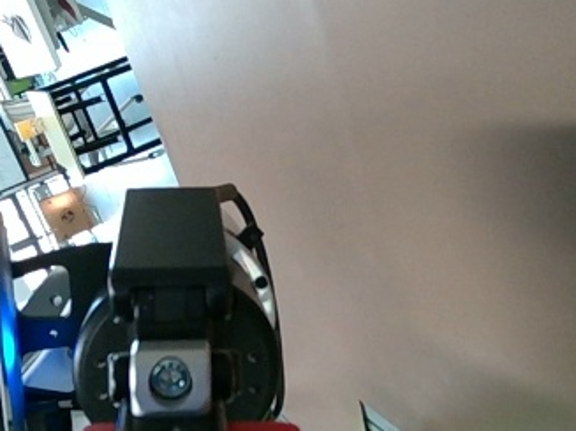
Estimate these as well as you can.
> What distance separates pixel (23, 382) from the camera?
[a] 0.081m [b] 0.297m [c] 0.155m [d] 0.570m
b
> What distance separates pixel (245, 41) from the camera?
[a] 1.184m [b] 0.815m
b
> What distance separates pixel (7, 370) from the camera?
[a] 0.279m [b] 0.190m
a
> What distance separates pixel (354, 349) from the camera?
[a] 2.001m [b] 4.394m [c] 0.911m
c
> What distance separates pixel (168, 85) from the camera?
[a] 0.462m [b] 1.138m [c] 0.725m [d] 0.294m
b
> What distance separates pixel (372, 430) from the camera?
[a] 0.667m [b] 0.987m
b
